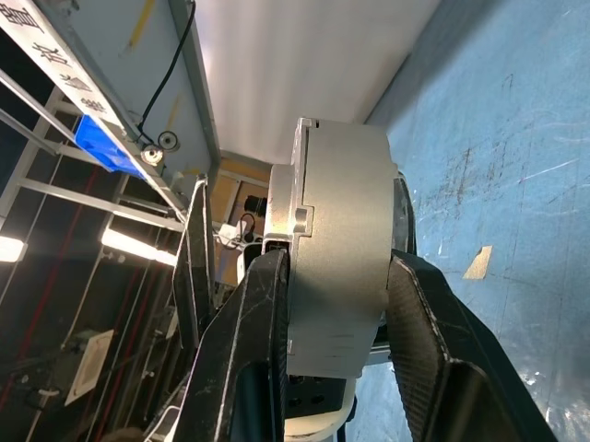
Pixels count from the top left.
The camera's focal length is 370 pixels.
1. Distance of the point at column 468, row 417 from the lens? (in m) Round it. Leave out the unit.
0.06
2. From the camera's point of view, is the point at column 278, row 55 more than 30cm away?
Yep
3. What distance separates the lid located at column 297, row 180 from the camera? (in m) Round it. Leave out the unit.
0.09
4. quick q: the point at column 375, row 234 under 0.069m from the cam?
Nope
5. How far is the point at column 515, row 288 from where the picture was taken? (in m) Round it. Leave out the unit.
0.22
